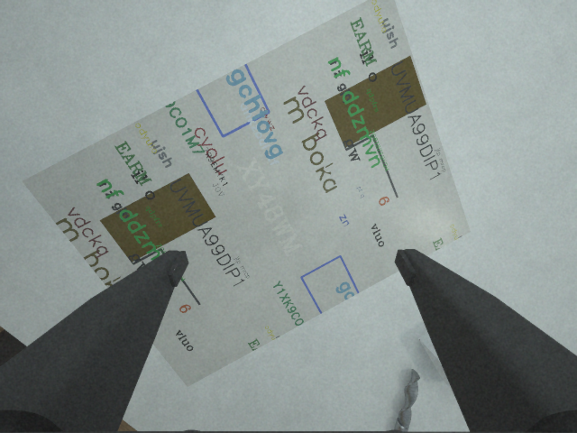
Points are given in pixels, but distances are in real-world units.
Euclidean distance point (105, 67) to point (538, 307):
44 cm.
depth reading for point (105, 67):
17 cm.
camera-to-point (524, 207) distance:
24 cm.
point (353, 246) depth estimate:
22 cm.
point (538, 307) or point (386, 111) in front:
Point (386, 111).
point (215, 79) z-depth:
18 cm.
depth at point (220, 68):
18 cm.
